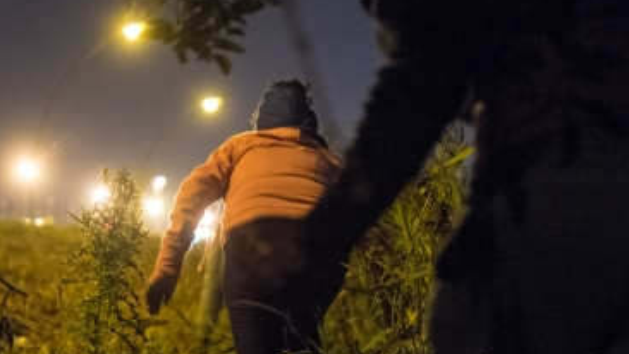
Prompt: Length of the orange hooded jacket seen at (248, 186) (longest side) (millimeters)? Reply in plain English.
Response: In real life, the orange hooded jacket seen at (248, 186) is about 715 millimeters long.

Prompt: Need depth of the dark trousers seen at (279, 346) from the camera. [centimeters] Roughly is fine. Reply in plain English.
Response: Measured from the camera, the dark trousers seen at (279, 346) is 450 centimeters away.

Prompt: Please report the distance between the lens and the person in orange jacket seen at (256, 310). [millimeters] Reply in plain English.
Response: The z-distance from the camera to the person in orange jacket seen at (256, 310) is 4484 millimeters.

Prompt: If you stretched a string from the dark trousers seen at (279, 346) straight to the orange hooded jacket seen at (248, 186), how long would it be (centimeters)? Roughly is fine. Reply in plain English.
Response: Measured point to point, the dark trousers seen at (279, 346) and the orange hooded jacket seen at (248, 186) are 61 centimeters apart.

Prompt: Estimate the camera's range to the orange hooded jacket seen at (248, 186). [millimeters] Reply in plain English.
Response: In camera coordinates, the orange hooded jacket seen at (248, 186) has a depth of 4548 millimeters.

